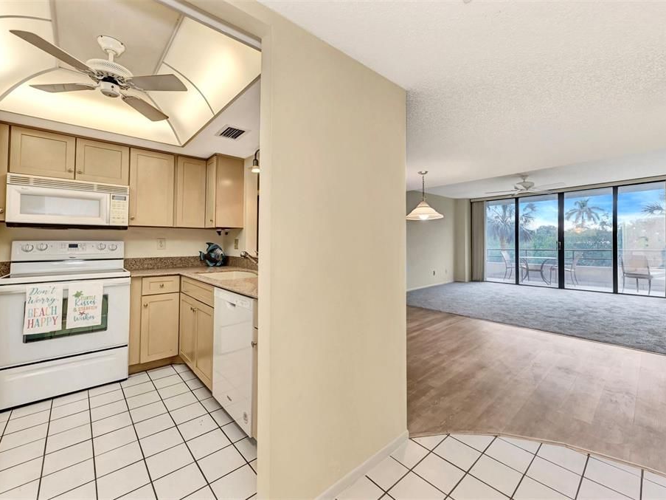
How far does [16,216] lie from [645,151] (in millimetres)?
6168

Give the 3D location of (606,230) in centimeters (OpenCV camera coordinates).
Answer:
(594, -42, 640)

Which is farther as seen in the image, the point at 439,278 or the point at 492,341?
the point at 439,278

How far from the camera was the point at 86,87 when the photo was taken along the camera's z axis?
6.20 ft

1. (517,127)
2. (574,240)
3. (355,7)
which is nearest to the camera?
(355,7)

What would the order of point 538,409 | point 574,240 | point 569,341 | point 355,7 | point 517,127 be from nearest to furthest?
point 355,7, point 538,409, point 517,127, point 569,341, point 574,240

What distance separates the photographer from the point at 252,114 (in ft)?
7.17

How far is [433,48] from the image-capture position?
5.01 feet

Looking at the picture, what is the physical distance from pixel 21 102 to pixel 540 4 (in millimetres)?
3395

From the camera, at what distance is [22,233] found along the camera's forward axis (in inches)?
105

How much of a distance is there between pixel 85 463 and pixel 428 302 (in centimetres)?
520

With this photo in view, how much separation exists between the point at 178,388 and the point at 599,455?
9.68 feet

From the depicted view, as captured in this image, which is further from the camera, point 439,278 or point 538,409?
point 439,278

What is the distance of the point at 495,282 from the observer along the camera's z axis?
820 cm

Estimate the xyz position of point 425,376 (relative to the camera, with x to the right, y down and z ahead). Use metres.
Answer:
(0.85, 1.15, 2.74)

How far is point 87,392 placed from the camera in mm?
2479

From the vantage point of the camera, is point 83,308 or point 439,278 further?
point 439,278

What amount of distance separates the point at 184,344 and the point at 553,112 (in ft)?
12.2

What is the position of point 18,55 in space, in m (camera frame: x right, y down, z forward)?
(-2.07, -1.28, 2.04)

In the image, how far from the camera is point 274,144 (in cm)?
131

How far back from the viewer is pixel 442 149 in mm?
3356

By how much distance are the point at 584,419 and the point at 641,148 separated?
119 inches

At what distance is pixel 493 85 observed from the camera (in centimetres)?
192
